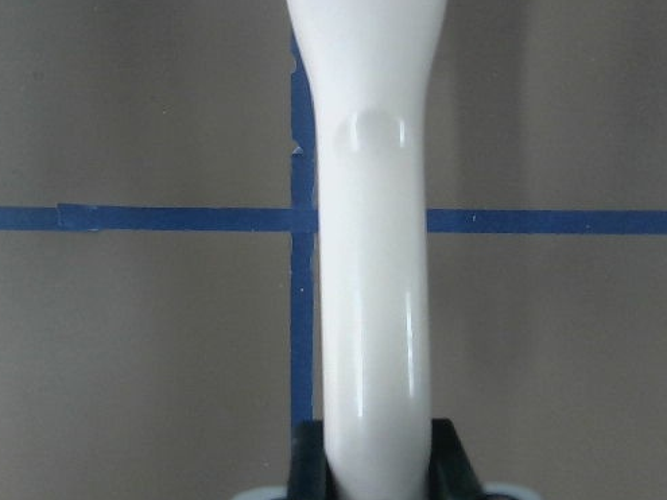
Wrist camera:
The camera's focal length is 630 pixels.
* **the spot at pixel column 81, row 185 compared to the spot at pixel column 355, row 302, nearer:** The spot at pixel column 355, row 302.
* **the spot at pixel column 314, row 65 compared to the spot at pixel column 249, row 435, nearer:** The spot at pixel column 314, row 65.
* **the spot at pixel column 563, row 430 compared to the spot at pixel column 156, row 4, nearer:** The spot at pixel column 156, row 4.
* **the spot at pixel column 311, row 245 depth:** 26.0 cm.
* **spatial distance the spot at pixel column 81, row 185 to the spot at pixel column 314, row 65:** 15.0 cm.
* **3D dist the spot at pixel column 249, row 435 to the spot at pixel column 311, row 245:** 9.2 cm.
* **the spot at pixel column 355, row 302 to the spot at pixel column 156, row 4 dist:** 16.4 cm.
